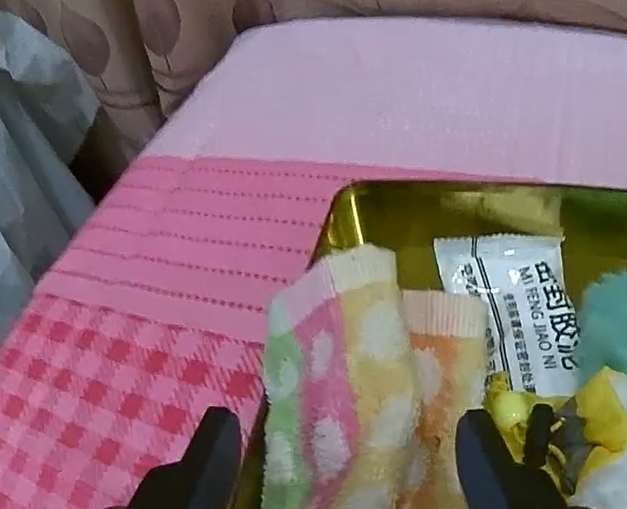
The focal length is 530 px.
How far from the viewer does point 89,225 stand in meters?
0.355

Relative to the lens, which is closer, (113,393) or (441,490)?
(441,490)

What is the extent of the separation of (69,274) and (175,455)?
160mm

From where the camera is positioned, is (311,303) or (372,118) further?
(372,118)

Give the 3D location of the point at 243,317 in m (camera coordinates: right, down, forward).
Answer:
(-0.036, 0.032, 0.269)

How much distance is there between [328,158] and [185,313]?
0.137 meters

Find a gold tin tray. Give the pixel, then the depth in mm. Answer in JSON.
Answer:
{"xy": [528, 200], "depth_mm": 224}

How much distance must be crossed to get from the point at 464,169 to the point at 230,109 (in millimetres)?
202

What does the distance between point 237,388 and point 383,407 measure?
12.5cm

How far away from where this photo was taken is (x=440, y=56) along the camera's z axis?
0.396 meters

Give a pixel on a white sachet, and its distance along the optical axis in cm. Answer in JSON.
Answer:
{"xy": [511, 295], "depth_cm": 21.9}

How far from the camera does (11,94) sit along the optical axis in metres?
0.651

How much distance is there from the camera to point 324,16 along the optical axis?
49.5cm

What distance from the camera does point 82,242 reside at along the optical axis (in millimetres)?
343

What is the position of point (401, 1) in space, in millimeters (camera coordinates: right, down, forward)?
(77, -233, 441)

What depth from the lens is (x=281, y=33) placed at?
491 millimetres

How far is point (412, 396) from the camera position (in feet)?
0.433

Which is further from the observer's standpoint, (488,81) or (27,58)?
(27,58)

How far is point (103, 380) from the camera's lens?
262 mm
